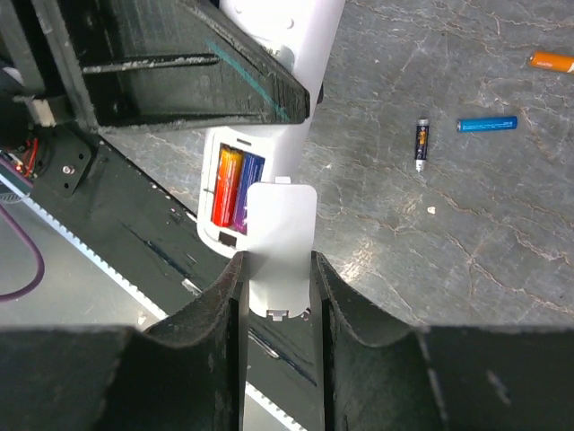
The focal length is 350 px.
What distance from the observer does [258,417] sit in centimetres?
39.7

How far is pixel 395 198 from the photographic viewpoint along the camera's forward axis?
313mm

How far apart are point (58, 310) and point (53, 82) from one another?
402 mm

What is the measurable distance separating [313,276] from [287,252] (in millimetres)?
27

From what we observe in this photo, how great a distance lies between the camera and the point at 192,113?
0.136 m

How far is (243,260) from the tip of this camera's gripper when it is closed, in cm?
2.2

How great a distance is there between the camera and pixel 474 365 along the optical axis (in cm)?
3.2

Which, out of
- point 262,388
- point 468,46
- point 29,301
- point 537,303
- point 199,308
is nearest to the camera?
point 199,308

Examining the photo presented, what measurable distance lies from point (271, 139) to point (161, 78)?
0.155ft

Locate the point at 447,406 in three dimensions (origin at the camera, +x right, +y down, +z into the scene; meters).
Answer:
(0.015, 0.017, 0.031)

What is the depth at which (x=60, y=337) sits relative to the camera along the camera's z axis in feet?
0.111

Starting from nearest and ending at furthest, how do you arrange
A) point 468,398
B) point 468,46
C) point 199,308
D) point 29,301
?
1. point 468,398
2. point 199,308
3. point 468,46
4. point 29,301

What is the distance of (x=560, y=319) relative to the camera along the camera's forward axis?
0.300m

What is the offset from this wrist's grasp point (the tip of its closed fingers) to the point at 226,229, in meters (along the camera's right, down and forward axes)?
(-0.026, -0.012, 0.020)

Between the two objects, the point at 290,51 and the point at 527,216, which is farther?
the point at 527,216

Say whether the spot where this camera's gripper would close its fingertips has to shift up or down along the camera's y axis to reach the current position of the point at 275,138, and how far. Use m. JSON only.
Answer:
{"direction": "up", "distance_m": 0.049}

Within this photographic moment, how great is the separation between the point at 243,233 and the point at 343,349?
4.26 inches

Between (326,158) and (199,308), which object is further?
(326,158)

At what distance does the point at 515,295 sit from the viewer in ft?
1.002

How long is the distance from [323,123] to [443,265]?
167 mm

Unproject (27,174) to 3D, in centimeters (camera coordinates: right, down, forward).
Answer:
(-29.6, -4.7, 39.7)

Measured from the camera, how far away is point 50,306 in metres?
0.437

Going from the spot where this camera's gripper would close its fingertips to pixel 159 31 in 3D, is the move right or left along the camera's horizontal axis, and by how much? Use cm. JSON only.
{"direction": "left", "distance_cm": 4.2}

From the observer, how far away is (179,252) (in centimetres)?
37.7

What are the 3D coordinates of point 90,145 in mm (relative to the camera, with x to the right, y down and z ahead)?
(-208, -75, 371)

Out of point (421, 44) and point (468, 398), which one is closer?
point (468, 398)

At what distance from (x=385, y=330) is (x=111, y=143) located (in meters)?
0.377
